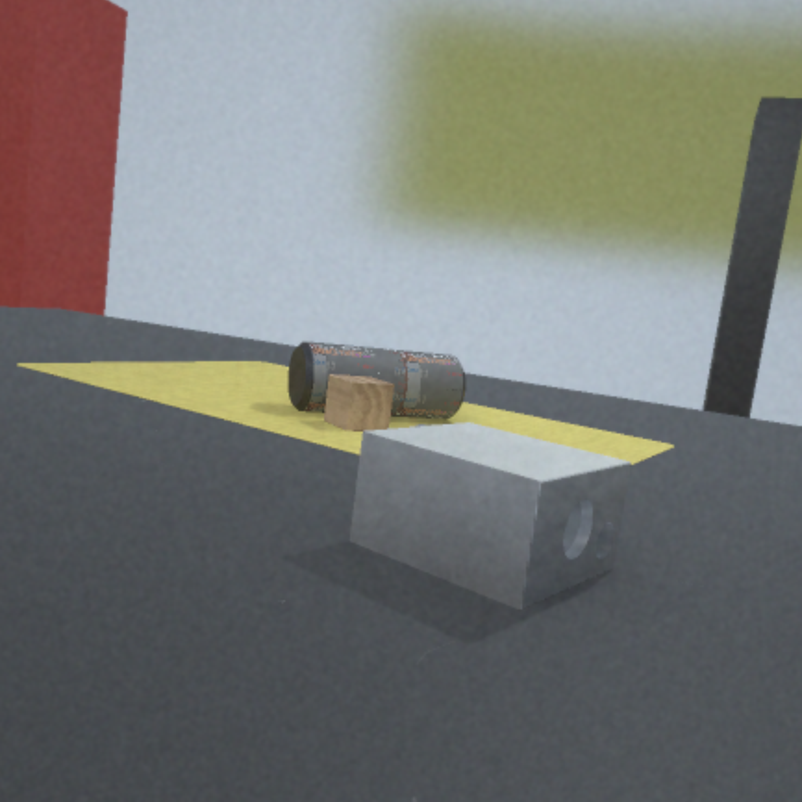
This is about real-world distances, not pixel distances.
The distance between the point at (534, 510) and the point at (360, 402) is 11.7 inches.
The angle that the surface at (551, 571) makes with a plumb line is 0°.
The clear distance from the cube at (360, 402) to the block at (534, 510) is 7.4 inches.
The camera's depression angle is 8°.
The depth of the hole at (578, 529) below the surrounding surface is 0.2 inches.
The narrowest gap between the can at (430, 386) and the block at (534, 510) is 9.2 inches.
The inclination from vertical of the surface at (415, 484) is 0°.
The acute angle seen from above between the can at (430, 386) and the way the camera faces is 65°.
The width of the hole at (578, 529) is 0.9 inches.
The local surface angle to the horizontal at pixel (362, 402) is 90°.
